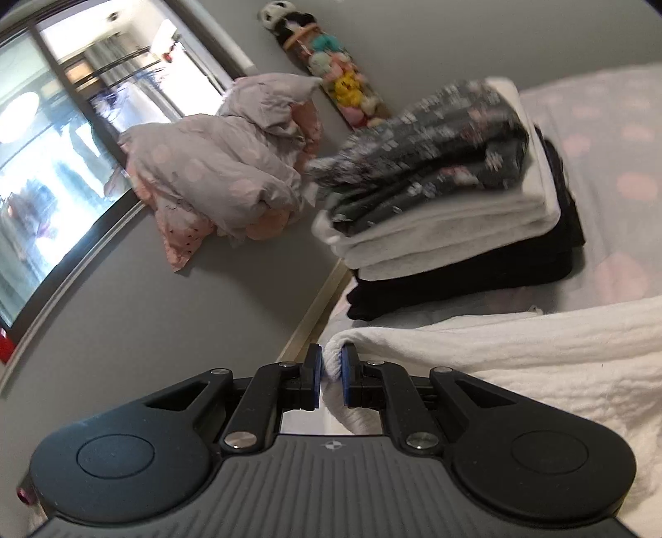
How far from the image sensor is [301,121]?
1320 millimetres

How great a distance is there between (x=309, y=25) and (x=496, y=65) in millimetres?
1082

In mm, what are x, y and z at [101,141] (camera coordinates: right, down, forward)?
(-942, -547, 909)

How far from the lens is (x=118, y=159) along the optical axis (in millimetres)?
948

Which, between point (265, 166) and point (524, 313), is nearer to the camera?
point (524, 313)

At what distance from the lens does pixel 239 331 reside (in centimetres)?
117.5

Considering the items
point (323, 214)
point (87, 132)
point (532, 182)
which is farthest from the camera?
point (87, 132)

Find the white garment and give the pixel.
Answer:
(517, 355)

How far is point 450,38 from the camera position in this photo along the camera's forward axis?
1206 millimetres

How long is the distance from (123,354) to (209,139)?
80.8 cm

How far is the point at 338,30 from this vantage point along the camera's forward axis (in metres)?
1.446

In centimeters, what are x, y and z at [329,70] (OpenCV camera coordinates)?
(-0.7, -117.7, 149.5)

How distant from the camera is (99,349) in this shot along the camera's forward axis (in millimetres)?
785

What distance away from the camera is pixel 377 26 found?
52.57 inches

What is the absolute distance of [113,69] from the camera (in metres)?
1.580

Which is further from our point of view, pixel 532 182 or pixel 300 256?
pixel 300 256

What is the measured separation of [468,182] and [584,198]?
269 mm

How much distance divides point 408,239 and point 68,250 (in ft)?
3.588
